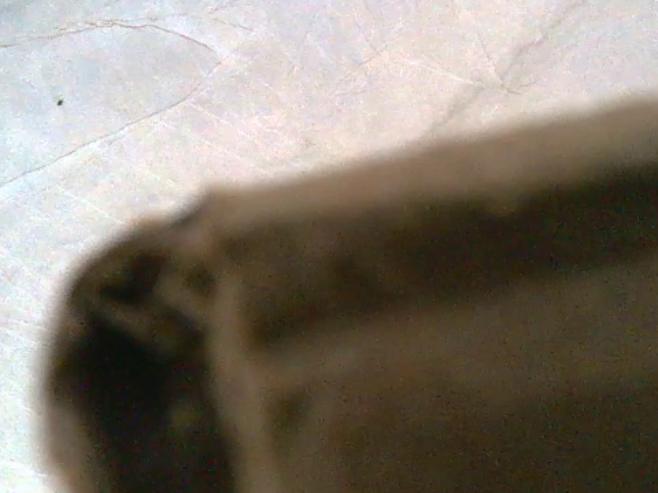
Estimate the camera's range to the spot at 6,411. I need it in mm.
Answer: 228
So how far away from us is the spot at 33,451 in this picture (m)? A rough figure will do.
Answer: 0.23
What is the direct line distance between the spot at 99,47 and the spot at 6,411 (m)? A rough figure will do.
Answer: 0.15
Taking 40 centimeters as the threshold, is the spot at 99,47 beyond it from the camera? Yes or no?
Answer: No.
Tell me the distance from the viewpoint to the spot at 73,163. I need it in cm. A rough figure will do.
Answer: 22
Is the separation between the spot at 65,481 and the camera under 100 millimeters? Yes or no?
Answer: No.
